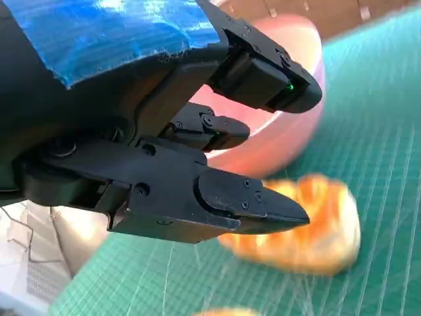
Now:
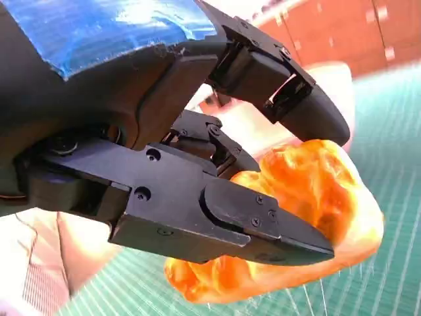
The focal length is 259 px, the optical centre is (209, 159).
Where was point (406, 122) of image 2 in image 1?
[372, 78]
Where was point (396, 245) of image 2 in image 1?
[361, 190]
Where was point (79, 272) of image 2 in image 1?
[81, 262]
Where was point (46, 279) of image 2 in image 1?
[48, 272]
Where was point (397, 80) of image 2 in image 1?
[365, 38]
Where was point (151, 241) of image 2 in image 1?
on the gripper
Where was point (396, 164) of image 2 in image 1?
[362, 118]
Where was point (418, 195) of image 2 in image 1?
[380, 143]
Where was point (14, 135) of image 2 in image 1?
on the gripper
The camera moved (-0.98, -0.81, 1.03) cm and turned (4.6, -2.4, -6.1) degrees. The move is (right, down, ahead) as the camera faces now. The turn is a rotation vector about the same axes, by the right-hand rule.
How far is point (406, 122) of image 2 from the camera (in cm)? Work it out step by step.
In image 1: (372, 78)
Lens distortion: small
Without the rotation = (372, 78) rotated by (-4.6, 2.4, 6.1) degrees = (391, 117)
Shift in x = 391 - 406 = -15 px
Pixels from centre = 391 - 209 = 182 px
Depth = (focal length × move right - pixels from centre × move ahead) / shift = (259 × (-0.98) - 182 × 1.03) / (-15) = (-253.82 - 187.46) / (-15) = -441.28 / (-15) = 29.4 cm
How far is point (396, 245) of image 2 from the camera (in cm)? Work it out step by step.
In image 1: (361, 190)
Lens distortion: small
Without the rotation = (361, 190) rotated by (-4.6, 2.4, 6.1) degrees = (373, 230)
Shift in x = 373 - 396 = -23 px
Pixels from centre = 373 - 209 = 164 px
Depth = (focal length × move right - pixels from centre × move ahead) / shift = (259 × (-0.98) - 164 × 1.03) / (-23) = (-253.82 - 168.92) / (-23) = -422.74 / (-23) = 18.4 cm
